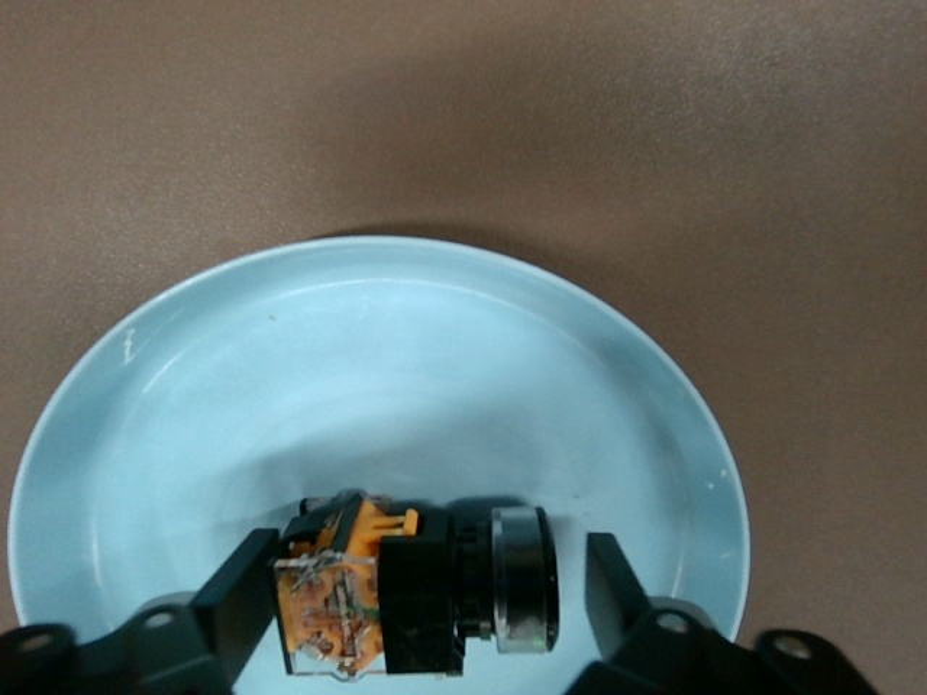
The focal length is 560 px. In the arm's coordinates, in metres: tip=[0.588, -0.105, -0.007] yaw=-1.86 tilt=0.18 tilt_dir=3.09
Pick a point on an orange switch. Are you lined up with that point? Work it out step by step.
Orange switch: pixel (413, 594)
Going straight down, the gripper lands at: (432, 565)
Offset right in the picture ≈ -0.003 m
Offset up in the picture ≈ 0.017 m, ignoring height (the point only appears below the landing spot because of the viewpoint)
Picture right, in the arm's axes = (cos(yaw), sin(yaw)) = (cos(-1.86), sin(-1.86)) = (-0.285, -0.958)
Picture up, in the arm's axes = (-sin(yaw), cos(yaw)) = (0.958, -0.285)
Move = offset right × picture right + offset up × picture up = -0.003 × (-0.285, -0.958) + 0.017 × (0.958, -0.285) = (0.017, -0.002) m
Goal = tip + move = (0.588, -0.105) + (0.017, -0.002) = (0.605, -0.107) m
Distance to move = √(0.017² + (-0.002)²) = 0.017 m
Lined up (within 0.02 m)? 0.017 < 0.02, so yes
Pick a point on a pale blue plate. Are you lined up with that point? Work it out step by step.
Pale blue plate: pixel (377, 362)
Going straight down, the gripper lands at: (432, 565)
Offset right in the picture ≈ -0.011 m
Offset up in the picture ≈ 0.066 m
Picture right, in the arm's axes = (cos(yaw), sin(yaw)) = (cos(-1.86), sin(-1.86)) = (-0.285, -0.958)
Picture up, in the arm's axes = (-sin(yaw), cos(yaw)) = (0.958, -0.285)
Move = offset right × picture right + offset up × picture up = -0.011 × (-0.285, -0.958) + 0.066 × (0.958, -0.285) = (0.066, -0.008) m
Goal = tip + move = (0.588, -0.105) + (0.066, -0.008) = (0.654, -0.113) m
Distance to move = √(0.066² + (-0.008)²) = 0.066 m
Lined up (within 0.02 m)? 0.066 ≥ 0.02, so no
